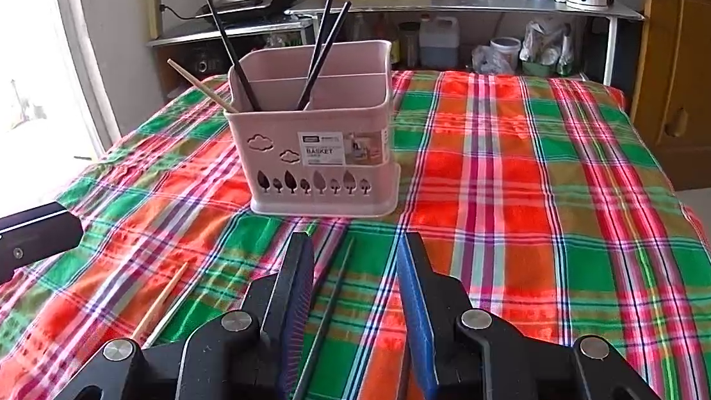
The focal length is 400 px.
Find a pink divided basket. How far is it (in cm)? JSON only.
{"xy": [320, 146], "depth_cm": 33.8}
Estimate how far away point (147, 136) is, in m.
0.566
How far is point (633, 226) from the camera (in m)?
0.288
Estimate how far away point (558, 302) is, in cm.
24.5
